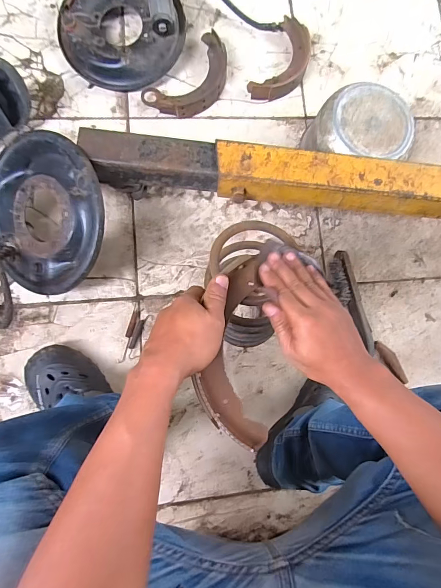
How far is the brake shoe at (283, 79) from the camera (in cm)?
79.7
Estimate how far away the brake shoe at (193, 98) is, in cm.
76.4
